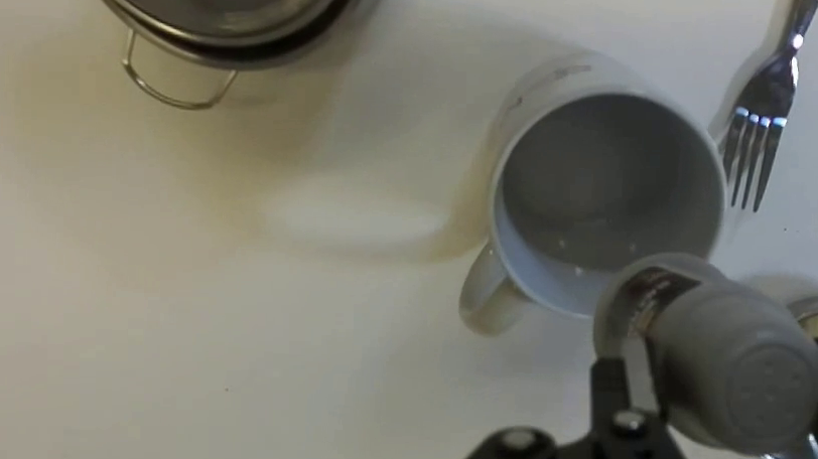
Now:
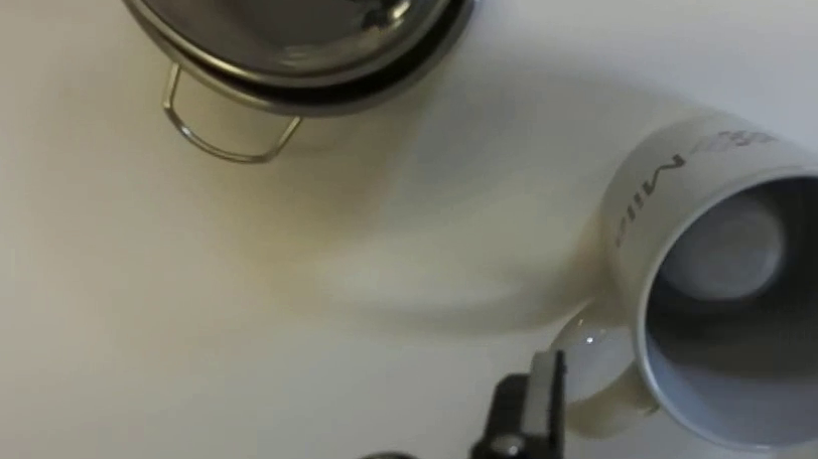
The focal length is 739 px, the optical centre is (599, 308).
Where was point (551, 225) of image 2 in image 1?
[463, 165]
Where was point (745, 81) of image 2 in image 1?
[621, 38]
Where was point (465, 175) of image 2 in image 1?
[387, 123]
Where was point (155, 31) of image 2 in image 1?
[113, 1]
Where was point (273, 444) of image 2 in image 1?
[232, 362]
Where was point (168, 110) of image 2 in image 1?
[127, 66]
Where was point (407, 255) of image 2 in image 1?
[340, 193]
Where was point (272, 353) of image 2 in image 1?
[227, 282]
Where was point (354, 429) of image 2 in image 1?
[302, 347]
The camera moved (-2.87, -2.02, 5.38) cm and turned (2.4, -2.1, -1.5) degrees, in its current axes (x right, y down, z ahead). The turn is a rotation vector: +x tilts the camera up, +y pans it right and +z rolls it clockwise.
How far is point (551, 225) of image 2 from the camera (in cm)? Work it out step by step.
In image 1: (463, 165)
Lens distortion: small
Corrected for the turn = (463, 165) rotated by (-2.4, 2.1, 1.5) degrees = (495, 195)
Disparity in x = 495 − 551 = -56 px
Pixels from centre = 495 − 599 = -104 px
Depth = (focal length × move right − pixels from centre × move ahead) / disparity = (739 × (-2.87) − (-104) × 5.38) / (-56) = (-2120.93 − (-559.52)) / (-56) = -1561.41 / (-56) = 27.9 cm
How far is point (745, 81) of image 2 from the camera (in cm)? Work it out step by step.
In image 1: (621, 38)
Lens distortion: small
Corrected for the turn = (621, 38) rotated by (-2.4, 2.1, 1.5) degrees = (654, 73)
Disparity in x = 654 − 745 = -91 px
Pixels from centre = 654 − 599 = 55 px
Depth = (focal length × move right − pixels from centre × move ahead) / disparity = (739 × (-2.87) − 55 × 5.38) / (-91) = (-2120.93 − 295.9) / (-91) = -2416.83 / (-91) = 26.6 cm
